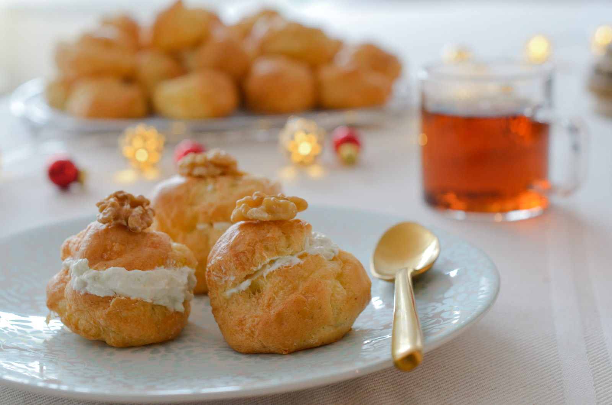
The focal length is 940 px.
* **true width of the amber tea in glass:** 80mm.
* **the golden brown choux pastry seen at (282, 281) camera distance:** 337mm.
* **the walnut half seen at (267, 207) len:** 28mm.
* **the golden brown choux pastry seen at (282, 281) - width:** 56mm.
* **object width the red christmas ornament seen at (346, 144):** 18mm.
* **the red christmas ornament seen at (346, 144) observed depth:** 590mm.
